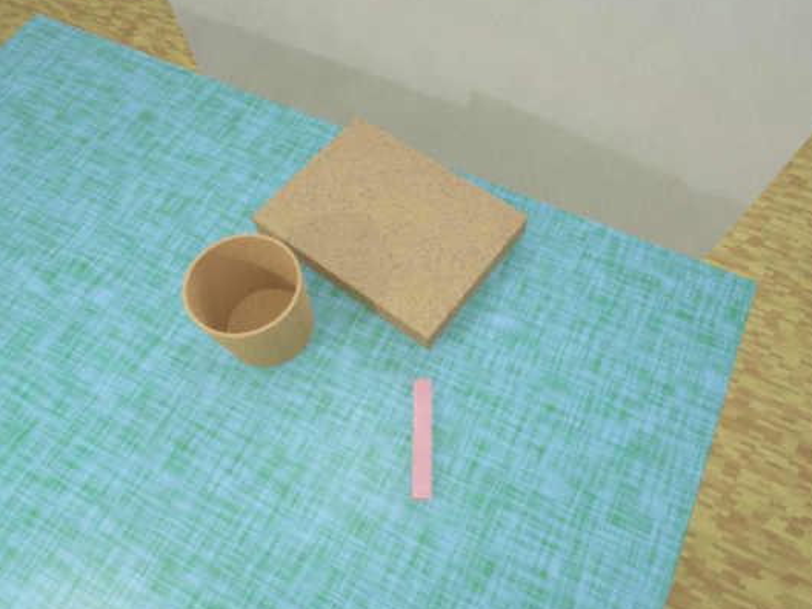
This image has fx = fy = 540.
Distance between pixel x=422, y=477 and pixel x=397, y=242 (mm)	250 mm
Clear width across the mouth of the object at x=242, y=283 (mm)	101 mm
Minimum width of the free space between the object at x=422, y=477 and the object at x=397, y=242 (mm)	35 mm
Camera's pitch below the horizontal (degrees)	62°
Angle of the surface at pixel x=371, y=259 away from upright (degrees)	90°
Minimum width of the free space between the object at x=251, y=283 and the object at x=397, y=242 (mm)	29 mm
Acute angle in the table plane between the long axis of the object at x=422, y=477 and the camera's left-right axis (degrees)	89°
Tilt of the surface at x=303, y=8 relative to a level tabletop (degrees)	90°
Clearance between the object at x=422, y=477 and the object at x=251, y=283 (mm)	119 mm
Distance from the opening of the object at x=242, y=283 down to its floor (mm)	88 mm
